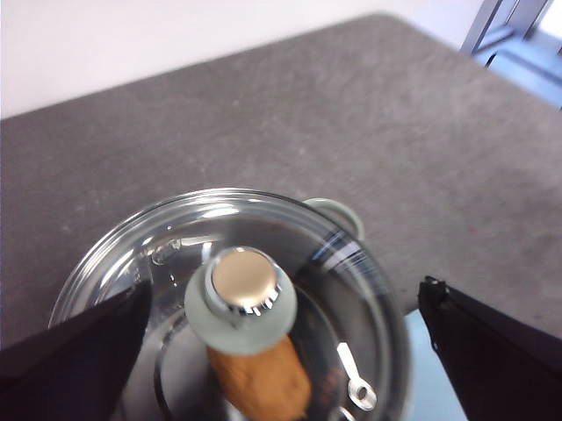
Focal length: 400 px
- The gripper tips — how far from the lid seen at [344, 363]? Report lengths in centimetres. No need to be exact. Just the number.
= 22
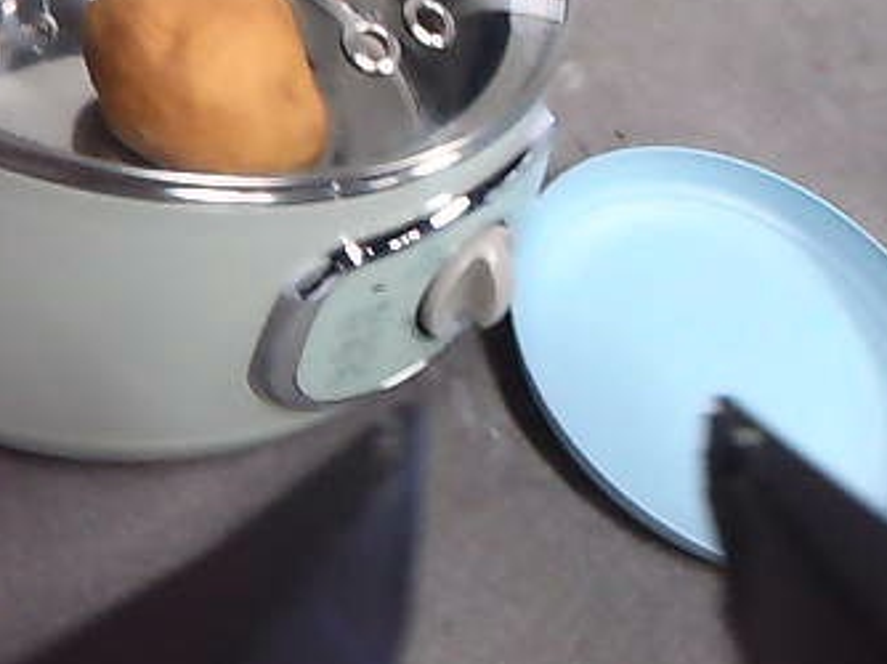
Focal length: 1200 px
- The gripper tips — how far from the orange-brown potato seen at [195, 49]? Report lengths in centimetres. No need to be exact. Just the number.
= 25
